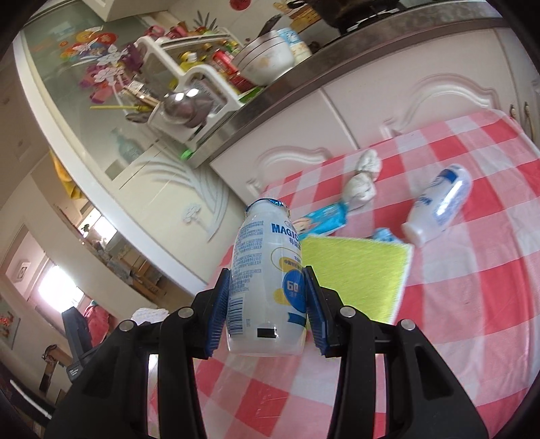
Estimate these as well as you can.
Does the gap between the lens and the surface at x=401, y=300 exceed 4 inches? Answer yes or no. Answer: yes
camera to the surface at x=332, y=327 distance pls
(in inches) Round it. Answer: From the lens, the surface at x=332, y=327 is about 3 inches away.
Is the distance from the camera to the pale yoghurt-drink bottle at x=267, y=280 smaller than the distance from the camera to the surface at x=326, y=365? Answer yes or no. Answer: yes
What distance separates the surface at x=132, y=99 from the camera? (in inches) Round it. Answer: From the lens, the surface at x=132, y=99 is about 14 inches away.
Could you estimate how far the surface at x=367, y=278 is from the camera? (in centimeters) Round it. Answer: The surface at x=367, y=278 appears at a camera distance of 14 centimeters.
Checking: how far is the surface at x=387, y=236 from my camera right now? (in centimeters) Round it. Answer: The estimated depth of the surface at x=387, y=236 from the camera is 16 centimeters.
